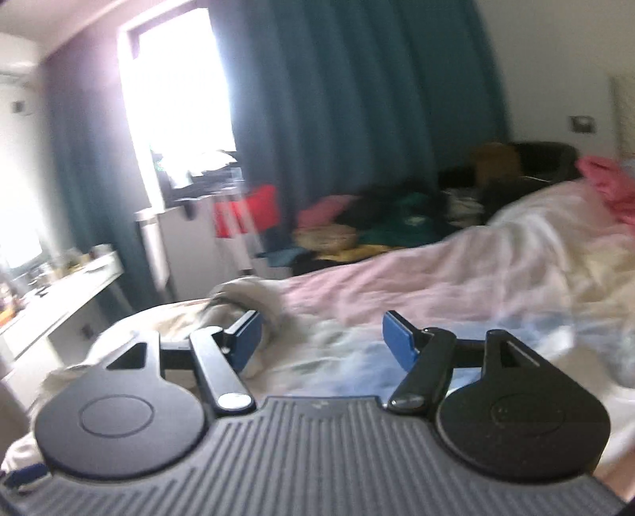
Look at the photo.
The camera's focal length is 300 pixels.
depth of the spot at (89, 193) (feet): 5.2
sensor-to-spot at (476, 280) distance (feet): 1.8
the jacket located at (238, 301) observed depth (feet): 1.7
